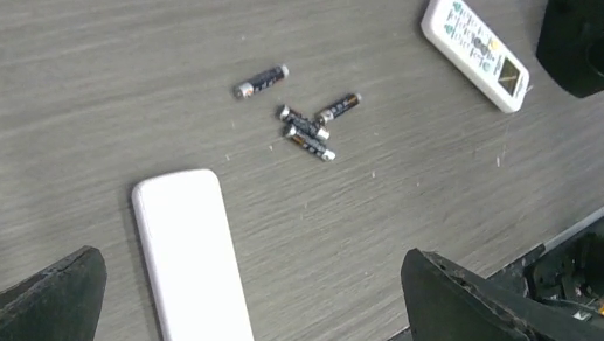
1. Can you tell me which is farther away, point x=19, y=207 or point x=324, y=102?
point x=324, y=102
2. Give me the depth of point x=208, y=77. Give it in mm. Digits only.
337
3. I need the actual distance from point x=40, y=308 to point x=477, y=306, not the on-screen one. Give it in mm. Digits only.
89
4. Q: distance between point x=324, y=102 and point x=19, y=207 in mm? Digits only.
223
